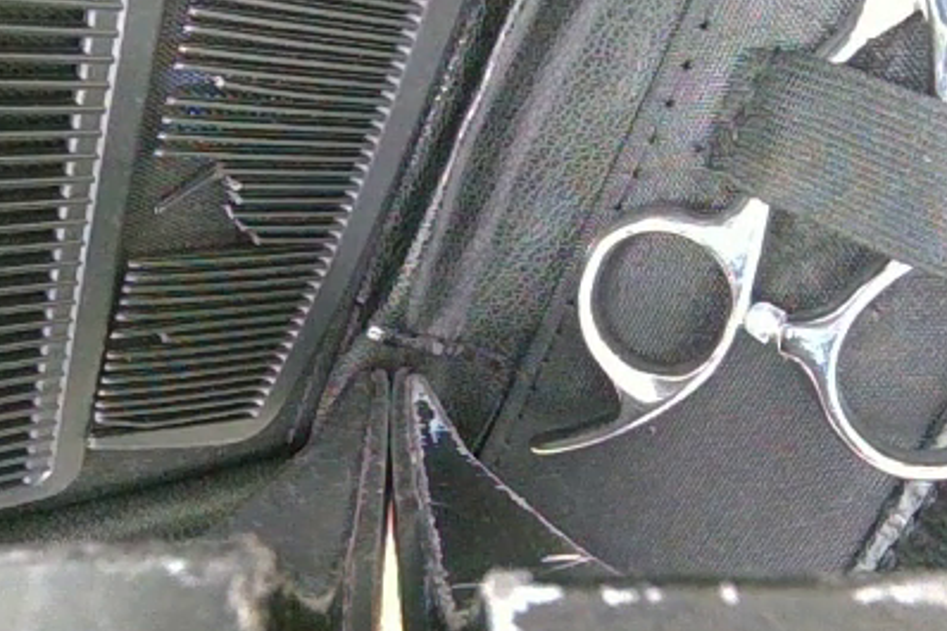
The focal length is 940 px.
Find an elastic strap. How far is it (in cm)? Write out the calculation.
Position in the image: (905, 160)
Opposite edges: (872, 251), (931, 98)
Size in pixels = √((931 - 872)² + (251 - 98)²) = 164 px
True size ≈ 2.1 cm
Distance = focal length × true size / size in pixels = 940 × 2.1 / 164 = 12.0 cm
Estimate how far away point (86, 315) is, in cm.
11.1
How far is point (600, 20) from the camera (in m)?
0.122
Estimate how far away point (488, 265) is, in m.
0.139
